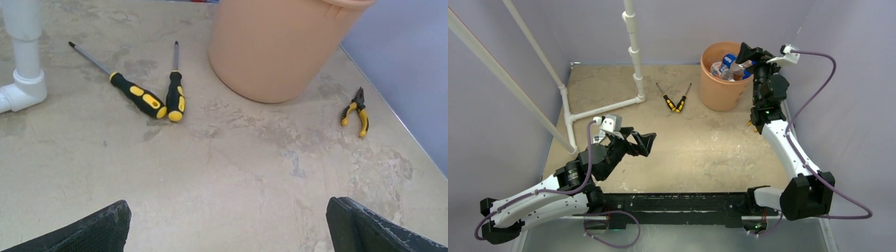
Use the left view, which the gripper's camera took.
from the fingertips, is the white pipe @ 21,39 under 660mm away Yes
